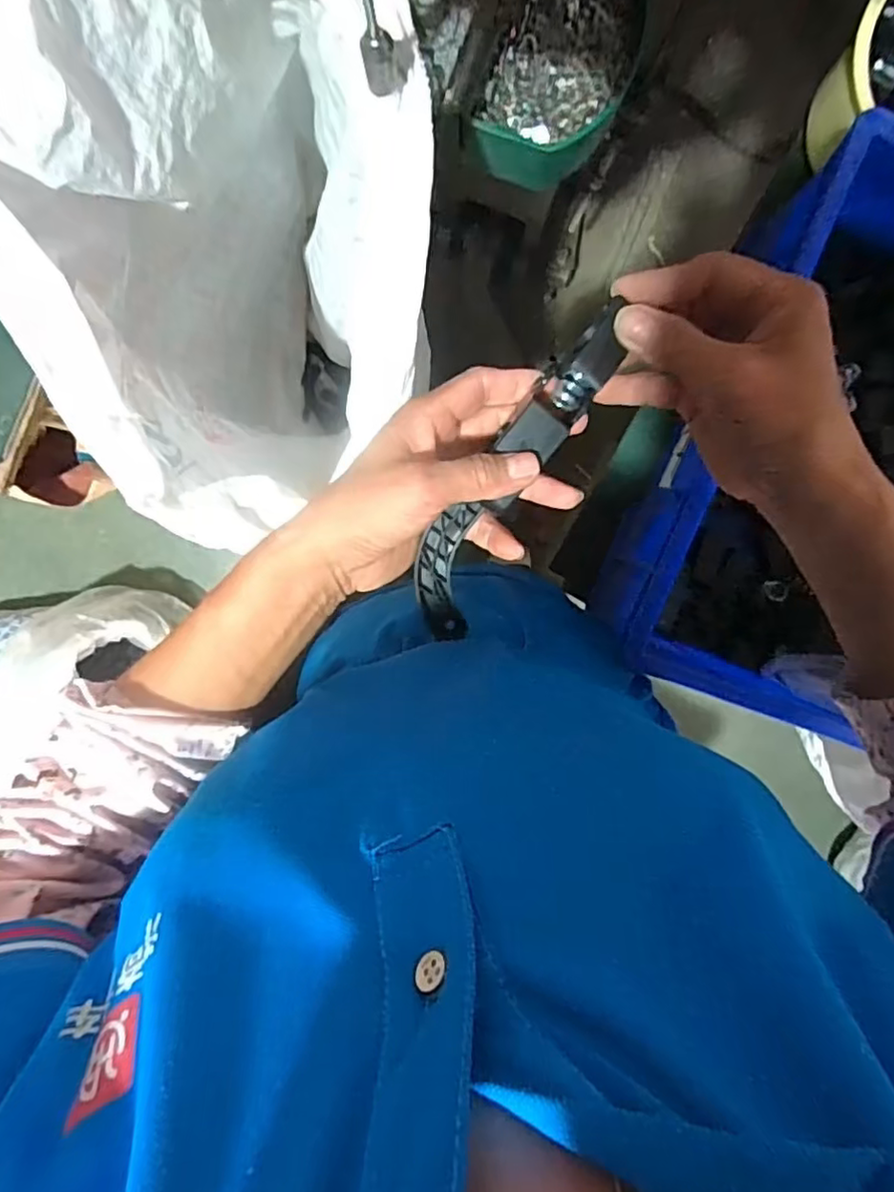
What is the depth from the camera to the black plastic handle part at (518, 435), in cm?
32.8
